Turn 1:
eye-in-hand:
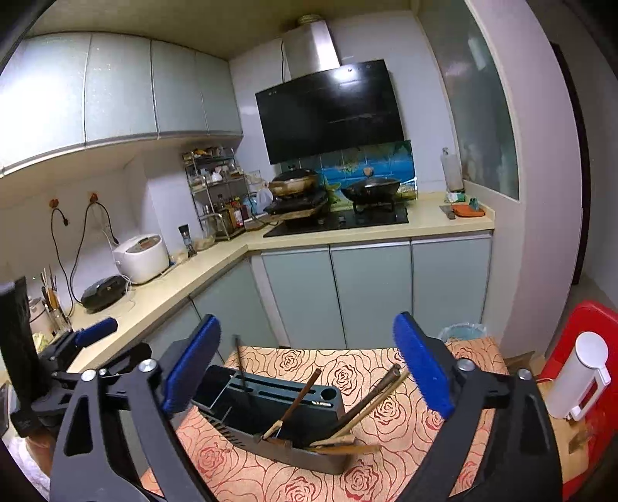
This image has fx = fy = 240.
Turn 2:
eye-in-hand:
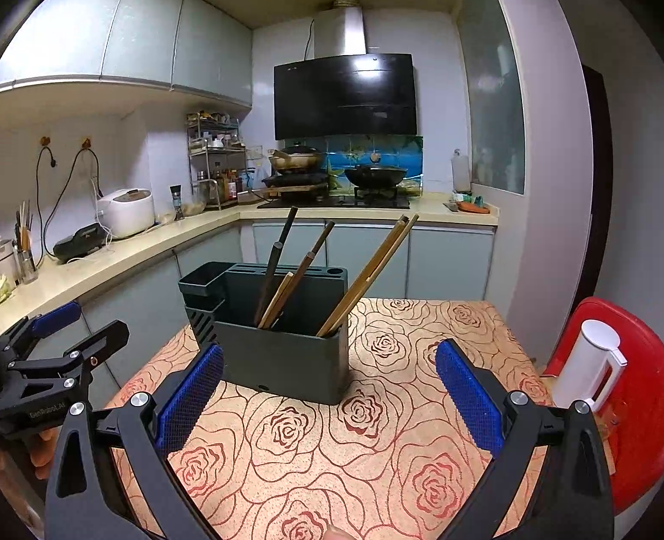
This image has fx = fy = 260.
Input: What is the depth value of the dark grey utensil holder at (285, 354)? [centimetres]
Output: Roughly 29.1 centimetres.
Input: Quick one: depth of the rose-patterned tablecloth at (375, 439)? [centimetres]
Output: Roughly 25.8 centimetres.
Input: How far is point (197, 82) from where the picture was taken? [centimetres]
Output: Roughly 98.2 centimetres.
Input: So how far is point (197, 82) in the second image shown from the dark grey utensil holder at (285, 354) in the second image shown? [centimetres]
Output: Roughly 144.1 centimetres.
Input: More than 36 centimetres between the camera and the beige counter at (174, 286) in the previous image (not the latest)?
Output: Yep.
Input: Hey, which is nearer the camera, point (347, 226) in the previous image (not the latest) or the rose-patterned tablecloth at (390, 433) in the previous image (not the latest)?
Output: The rose-patterned tablecloth at (390, 433) in the previous image (not the latest).
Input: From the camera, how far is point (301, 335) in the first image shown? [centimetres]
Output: Roughly 136.6 centimetres.
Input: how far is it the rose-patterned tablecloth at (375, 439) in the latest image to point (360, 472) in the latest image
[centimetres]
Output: Roughly 4.9 centimetres.
